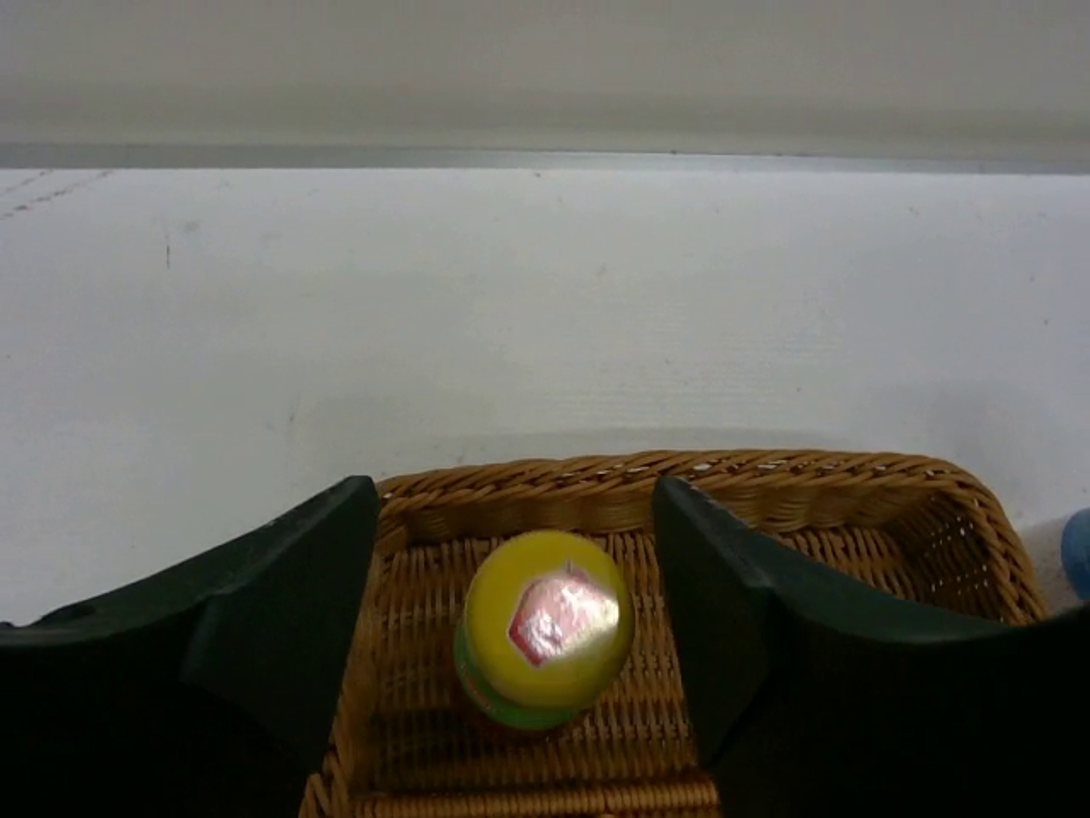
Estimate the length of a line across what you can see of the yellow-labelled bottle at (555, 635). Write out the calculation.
Physical size ≈ 3.2 cm
Opposite edges: (466, 608), (626, 657)
Size in the image = √((626 - 466)² + (657 - 608)²) = 167 px
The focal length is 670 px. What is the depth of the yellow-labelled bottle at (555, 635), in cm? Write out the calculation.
Distance = focal length × physical size / size in the image = 670 × 3.2 / 167 = 12.8 cm
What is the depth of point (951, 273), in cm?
41.5
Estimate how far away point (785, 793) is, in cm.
7.4
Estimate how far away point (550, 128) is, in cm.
43.7
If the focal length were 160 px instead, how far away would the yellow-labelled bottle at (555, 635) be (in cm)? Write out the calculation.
Distance = focal length × physical size / size in the image = 160 × 3.2 / 167 = 3.1 cm
